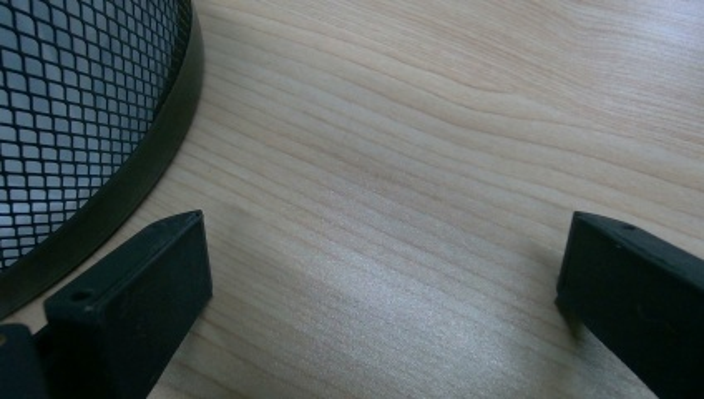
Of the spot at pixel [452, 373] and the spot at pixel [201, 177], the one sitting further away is the spot at pixel [201, 177].
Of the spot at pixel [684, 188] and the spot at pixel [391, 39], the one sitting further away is the spot at pixel [391, 39].
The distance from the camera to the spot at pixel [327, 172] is 4.1 in.
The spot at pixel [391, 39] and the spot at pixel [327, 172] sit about 2.3 in from each other.
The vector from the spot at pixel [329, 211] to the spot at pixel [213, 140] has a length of 1.7 in.
